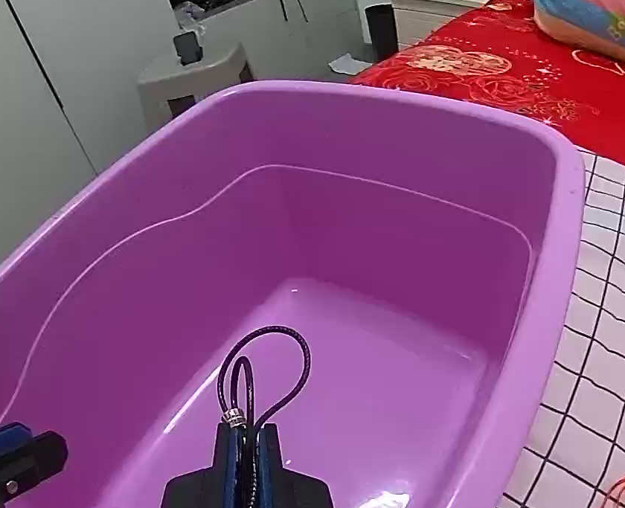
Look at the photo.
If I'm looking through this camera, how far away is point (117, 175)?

Approx. 26.1 cm

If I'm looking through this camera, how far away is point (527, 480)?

Approx. 26.0 cm

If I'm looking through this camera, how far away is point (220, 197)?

Approx. 33.3 cm

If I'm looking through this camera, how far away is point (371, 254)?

Approx. 35.3 cm

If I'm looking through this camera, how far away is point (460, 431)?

Approx. 29.3 cm

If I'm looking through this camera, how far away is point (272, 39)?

Approx. 179.1 cm

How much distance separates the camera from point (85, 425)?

Approx. 26.7 cm

